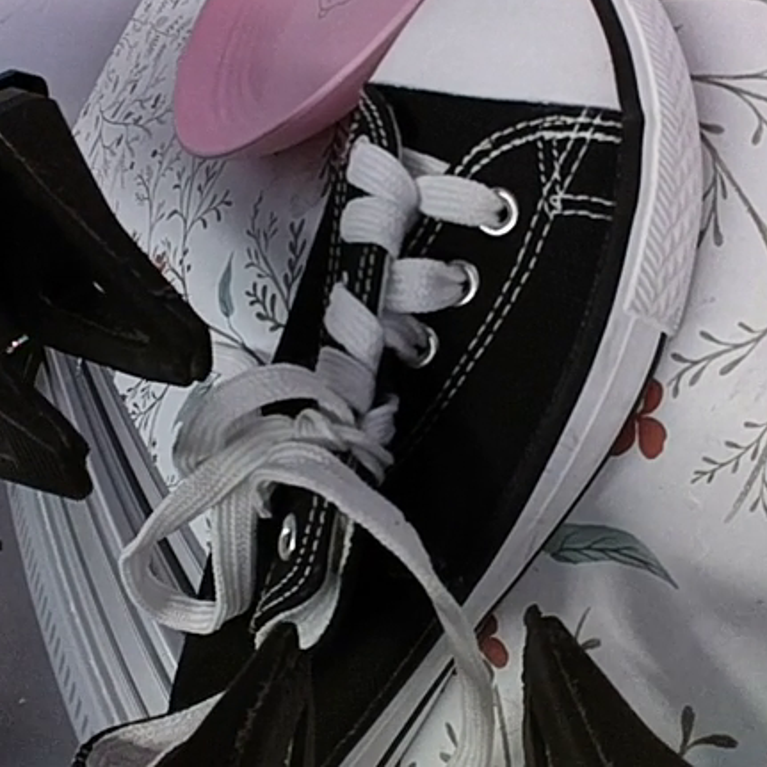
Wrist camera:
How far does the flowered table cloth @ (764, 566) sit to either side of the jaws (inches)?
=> Around 2.5 inches to the right.
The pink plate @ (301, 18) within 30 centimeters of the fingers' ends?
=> yes
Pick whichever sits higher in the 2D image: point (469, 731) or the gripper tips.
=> The gripper tips are higher in the 2D image.
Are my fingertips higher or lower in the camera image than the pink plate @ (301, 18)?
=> The fingertips are lower in the camera image.
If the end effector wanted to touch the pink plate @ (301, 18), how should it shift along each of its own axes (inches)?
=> The gripper should go 1.9 inches to the left, 4.4 inches up and 8.8 inches forward.
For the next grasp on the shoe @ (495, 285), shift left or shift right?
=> Right.
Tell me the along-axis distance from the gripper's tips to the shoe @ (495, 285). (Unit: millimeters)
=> Still 46 millimeters.
